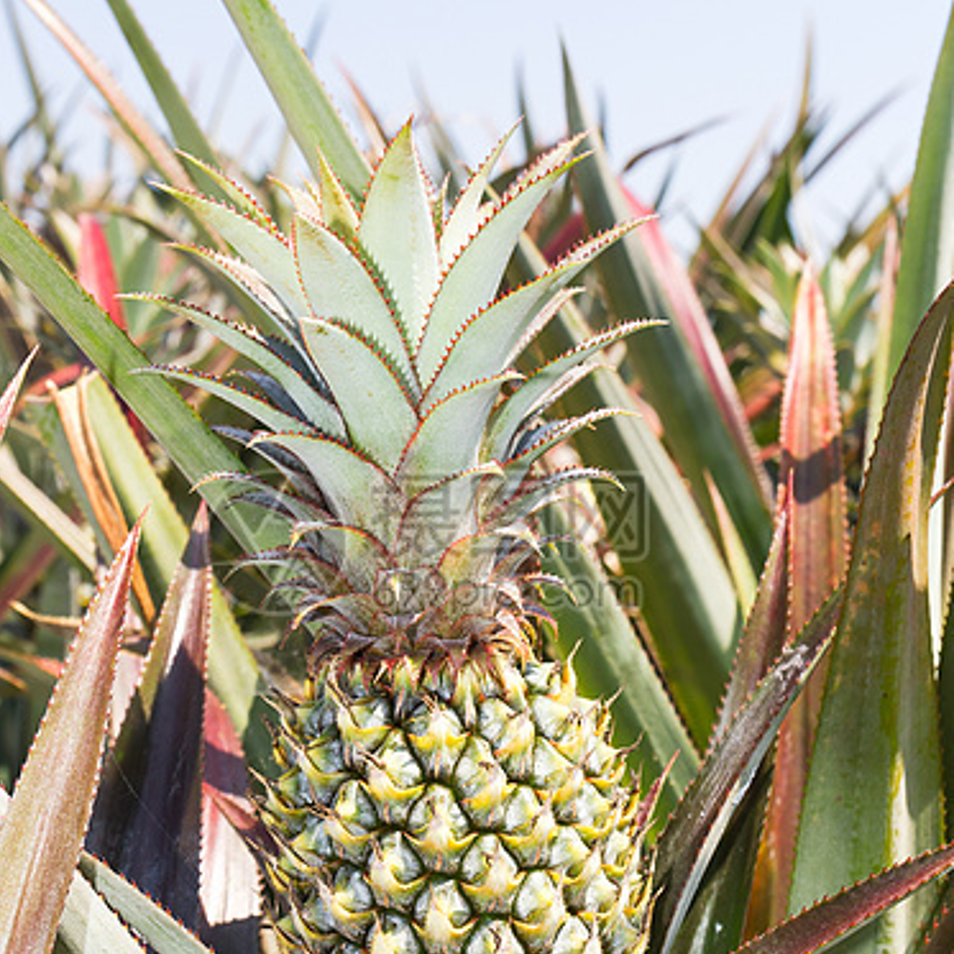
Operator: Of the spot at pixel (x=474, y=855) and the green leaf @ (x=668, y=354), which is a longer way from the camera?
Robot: green leaf @ (x=668, y=354)
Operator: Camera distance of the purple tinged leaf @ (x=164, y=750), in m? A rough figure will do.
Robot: 0.44
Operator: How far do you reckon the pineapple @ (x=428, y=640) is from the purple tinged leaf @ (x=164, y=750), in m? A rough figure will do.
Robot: 0.12
